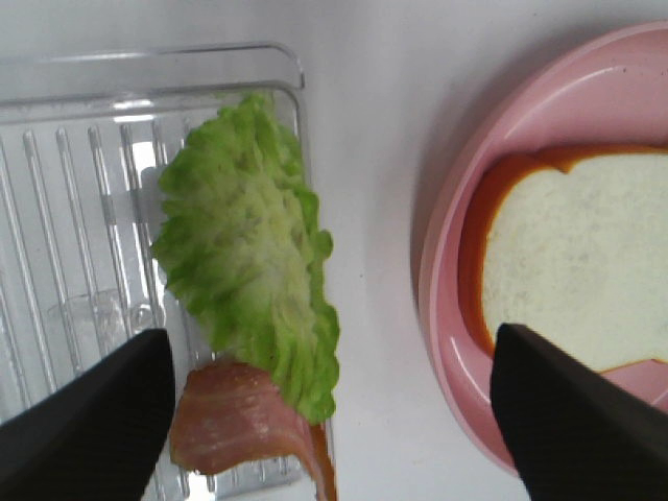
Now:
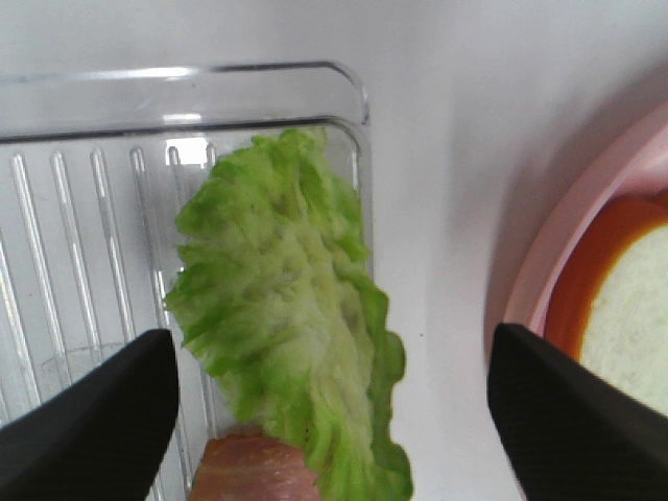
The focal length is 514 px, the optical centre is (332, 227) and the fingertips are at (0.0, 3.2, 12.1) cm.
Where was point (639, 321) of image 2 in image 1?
[525, 249]
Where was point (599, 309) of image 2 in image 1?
[493, 240]
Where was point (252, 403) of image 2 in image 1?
[225, 336]
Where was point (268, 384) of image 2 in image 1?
[238, 319]
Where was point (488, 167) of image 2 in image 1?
[404, 134]
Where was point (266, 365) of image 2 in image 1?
[235, 303]
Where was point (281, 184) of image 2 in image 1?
[242, 145]
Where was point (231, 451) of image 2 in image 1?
[208, 380]
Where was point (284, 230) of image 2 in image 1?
[245, 183]
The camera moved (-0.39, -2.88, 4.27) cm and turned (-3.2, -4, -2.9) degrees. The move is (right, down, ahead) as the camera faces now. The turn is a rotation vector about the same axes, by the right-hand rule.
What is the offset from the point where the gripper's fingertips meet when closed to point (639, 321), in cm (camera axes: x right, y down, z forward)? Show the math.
Match in image 1: (525, 249)
Lens distortion: small
Corrected for the turn = (525, 249) rotated by (3.2, 4, 2.9) degrees = (566, 231)
Parallax in y = 231 - 321 = -90 px
Pixels from centre = 231 - 227 = 4 px
Depth = (focal length · move down - pixels from centre · move ahead) / parallax = (514 · (-2.88) - 4 · 4.27) / (-90) = (-1480.32 - 17.08) / (-90) = -1497.4 / (-90) = 16.6 cm
Right of the camera = (x - centre x) · depth / focal length = (639 - 332) · 16.6 / 514 = 9.9 cm
Down from the camera = (y - centre y) · depth / focal length = (321 - 227) · 16.6 / 514 = 3.0 cm
Offset = (right, down, depth) - fingertips = (9.9, 3.0, 16.6) - (0.0, 3.2, 12.1) = (9.9, -0.2, 4.5) cm
Between the fingers? no
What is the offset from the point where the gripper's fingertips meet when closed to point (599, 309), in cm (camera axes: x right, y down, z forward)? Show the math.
Match in image 1: (493, 240)
Lens distortion: small
Corrected for the turn = (493, 240) rotated by (3.2, 4, 2.9) degrees = (533, 221)
Parallax in y = 221 - 309 = -88 px
Pixels from centre = 221 - 227 = -6 px
Depth = (focal length · move down - pixels from centre · move ahead) / parallax = (514 · (-2.88) - (-6) · 4.27) / (-88) = (-1480.32 - (-25.62)) / (-88) = -1454.7 / (-88) = 16.5 cm
Right of the camera = (x - centre x) · depth / focal length = (599 - 332) · 16.5 / 514 = 8.6 cm
Down from the camera = (y - centre y) · depth / focal length = (309 - 227) · 16.5 / 514 = 2.6 cm
Offset = (right, down, depth) - fingertips = (8.6, 2.6, 16.5) - (0.0, 3.2, 12.1) = (8.6, -0.6, 4.4) cm
Between the fingers? no
